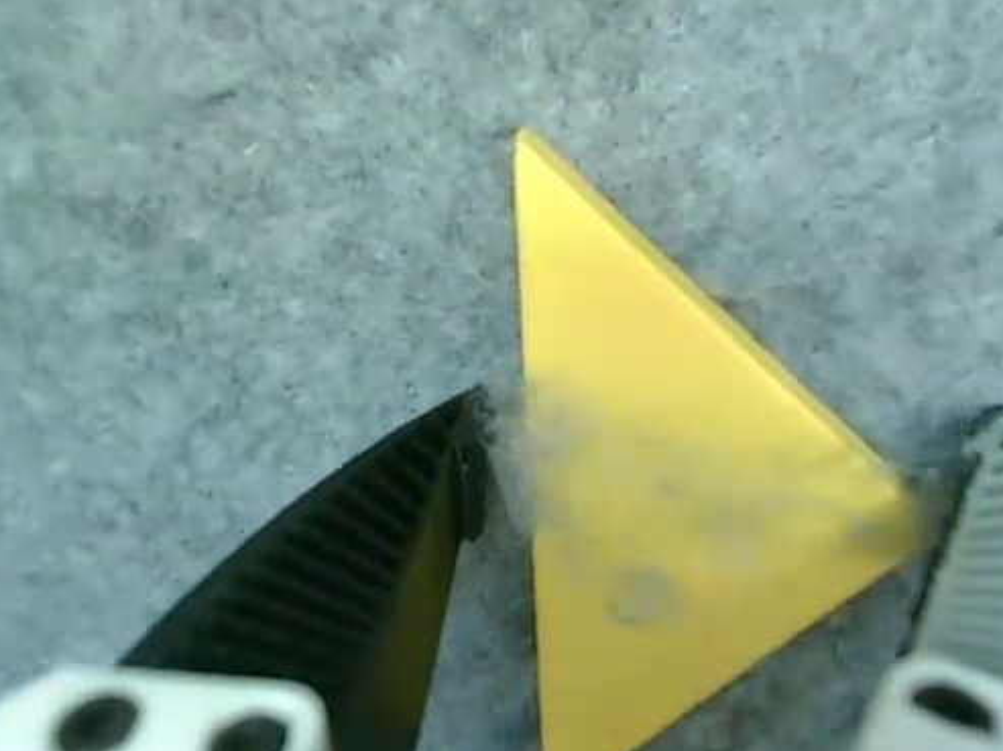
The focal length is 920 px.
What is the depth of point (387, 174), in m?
0.10
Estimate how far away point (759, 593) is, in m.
0.11
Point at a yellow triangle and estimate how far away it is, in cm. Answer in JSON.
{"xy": [711, 511], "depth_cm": 10.5}
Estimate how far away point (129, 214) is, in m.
0.10
